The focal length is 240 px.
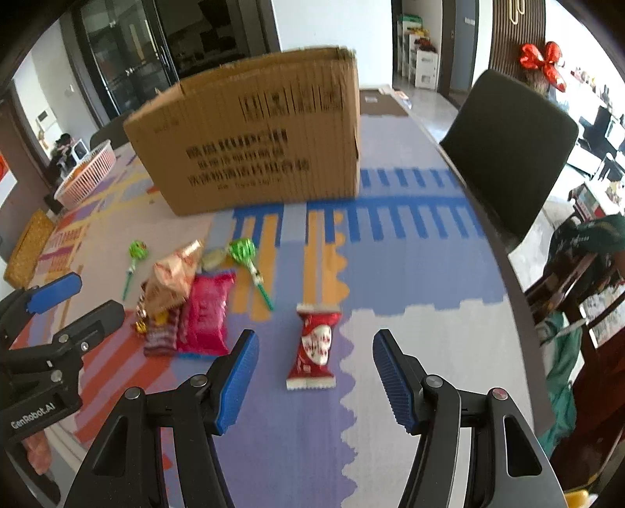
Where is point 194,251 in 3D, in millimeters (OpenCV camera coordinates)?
(-109, -16, 195)

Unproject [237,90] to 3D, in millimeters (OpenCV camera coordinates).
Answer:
(-62, -141, 144)

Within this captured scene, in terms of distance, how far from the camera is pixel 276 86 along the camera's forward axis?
143mm

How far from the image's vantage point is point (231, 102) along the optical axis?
6.02 inches

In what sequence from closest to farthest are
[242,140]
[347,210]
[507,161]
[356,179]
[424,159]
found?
[242,140]
[356,179]
[347,210]
[424,159]
[507,161]

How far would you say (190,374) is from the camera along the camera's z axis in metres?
0.175

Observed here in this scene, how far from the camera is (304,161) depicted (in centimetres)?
21.0

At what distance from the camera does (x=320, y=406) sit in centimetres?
15.5

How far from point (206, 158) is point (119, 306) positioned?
0.163 m

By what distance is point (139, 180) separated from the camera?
14.82 inches

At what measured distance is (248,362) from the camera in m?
0.098

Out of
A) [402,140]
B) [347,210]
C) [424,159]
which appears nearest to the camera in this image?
[347,210]

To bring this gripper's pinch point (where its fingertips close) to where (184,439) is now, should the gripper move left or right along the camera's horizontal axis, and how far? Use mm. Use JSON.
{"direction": "left", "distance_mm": 37}

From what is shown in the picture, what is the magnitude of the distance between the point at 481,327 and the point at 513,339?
39mm

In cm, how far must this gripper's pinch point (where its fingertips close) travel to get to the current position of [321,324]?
4.1

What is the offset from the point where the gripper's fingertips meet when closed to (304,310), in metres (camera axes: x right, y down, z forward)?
(-0.010, -0.005, 0.051)

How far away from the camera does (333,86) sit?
143 millimetres

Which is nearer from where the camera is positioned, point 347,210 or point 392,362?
point 392,362

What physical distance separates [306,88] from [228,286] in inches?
6.98

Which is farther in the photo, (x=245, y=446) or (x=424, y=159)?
(x=424, y=159)

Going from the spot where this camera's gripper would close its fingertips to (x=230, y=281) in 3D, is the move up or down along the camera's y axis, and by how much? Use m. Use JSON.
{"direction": "up", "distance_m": 0.025}

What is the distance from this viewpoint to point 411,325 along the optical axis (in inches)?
7.06

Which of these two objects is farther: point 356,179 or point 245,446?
point 356,179

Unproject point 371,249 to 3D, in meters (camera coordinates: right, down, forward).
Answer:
(0.052, -0.019, 0.221)

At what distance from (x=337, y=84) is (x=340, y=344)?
201mm

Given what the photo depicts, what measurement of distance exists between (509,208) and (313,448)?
2.195ft

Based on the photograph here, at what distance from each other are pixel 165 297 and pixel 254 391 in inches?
4.14
